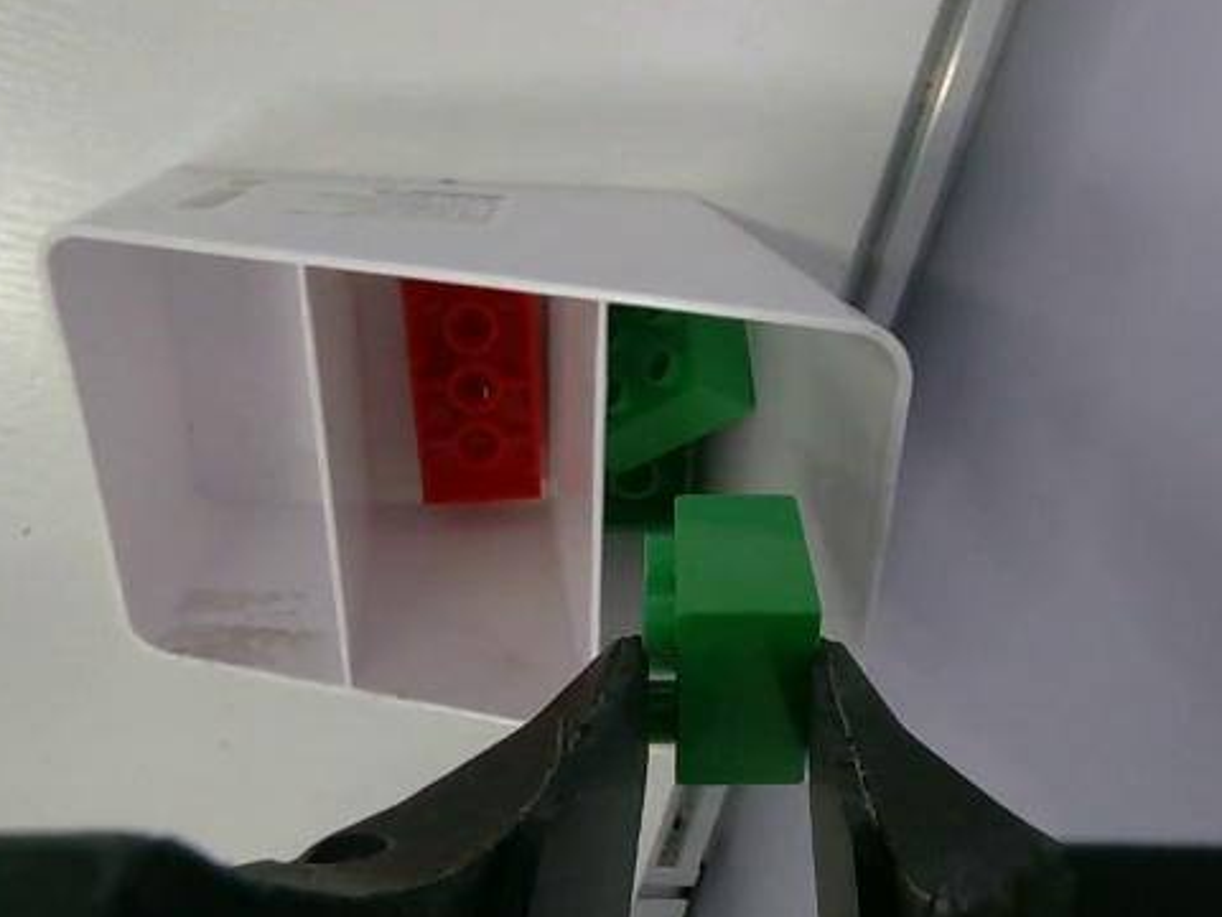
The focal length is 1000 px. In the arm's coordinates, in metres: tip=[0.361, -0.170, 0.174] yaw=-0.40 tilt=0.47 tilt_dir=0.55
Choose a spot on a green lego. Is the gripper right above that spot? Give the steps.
Green lego: pixel (734, 610)
Spot straight below the gripper: (728, 658)
Offset right in the image ≈ -0.001 m
Offset up in the image ≈ 0.015 m
Image right, in the arm's axes = (cos(yaw), sin(yaw)) = (cos(-0.40), sin(-0.40)) = (0.921, -0.389)
Image up, in the arm's axes = (-sin(yaw), cos(yaw)) = (0.389, 0.921)
Move = offset right × image right + offset up × image up = -0.001 × (0.921, -0.389) + 0.015 × (0.389, 0.921) = (0.005, 0.014) m
Target = tip + move = (0.361, -0.170) + (0.005, 0.014) = (0.366, -0.156) m
Length of the move = √(0.005² + 0.014²) = 0.015 m
Lined up (within 0.02 m)? 0.015 < 0.02, so yes
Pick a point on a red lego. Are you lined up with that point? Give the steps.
Red lego: pixel (474, 337)
Spot straight below the gripper: (728, 658)
Offset right in the image ≈ -0.032 m
Offset up in the image ≈ 0.011 m
Image right, in the arm's axes = (cos(yaw), sin(yaw)) = (cos(-0.40), sin(-0.40)) = (0.921, -0.389)
Image up, in the arm's axes = (-sin(yaw), cos(yaw)) = (0.389, 0.921)
Move = offset right × image right + offset up × image up = -0.032 × (0.921, -0.389) + 0.011 × (0.389, 0.921) = (-0.025, 0.023) m
Target = tip + move = (0.361, -0.170) + (-0.025, 0.023) = (0.336, -0.147) m
Length of the move = √((-0.025)² + 0.023²) = 0.034 m
Lined up (within 0.02 m)? 0.034 ≥ 0.02, so no
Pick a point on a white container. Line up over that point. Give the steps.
White container: pixel (230, 322)
Spot straight below the gripper: (728, 658)
Offset right in the image ≈ -0.093 m
Offset up in the image ≈ 0.014 m
Image right, in the arm's axes = (cos(yaw), sin(yaw)) = (cos(-0.40), sin(-0.40)) = (0.921, -0.389)
Image up, in the arm's axes = (-sin(yaw), cos(yaw)) = (0.389, 0.921)
Move = offset right × image right + offset up × image up = -0.093 × (0.921, -0.389) + 0.014 × (0.389, 0.921) = (-0.080, 0.049) m
Target = tip + move = (0.361, -0.170) + (-0.080, 0.049) = (0.281, -0.121) m
Length of the move = √((-0.080)² + 0.049²) = 0.094 m
Already lined up (within 0.02 m)? 0.094 ≥ 0.02, so no
